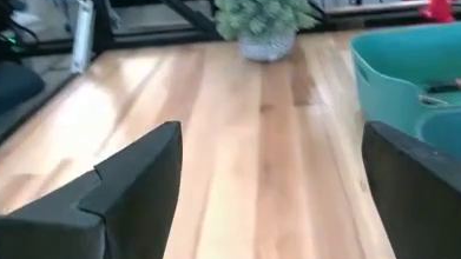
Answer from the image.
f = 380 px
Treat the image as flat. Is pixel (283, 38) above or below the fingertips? above
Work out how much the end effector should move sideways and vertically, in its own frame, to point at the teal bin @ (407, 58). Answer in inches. right: 8.1 inches, down: 3.6 inches
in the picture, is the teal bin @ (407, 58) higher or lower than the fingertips higher
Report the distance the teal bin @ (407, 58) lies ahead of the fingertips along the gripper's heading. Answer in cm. 35.5 centimetres
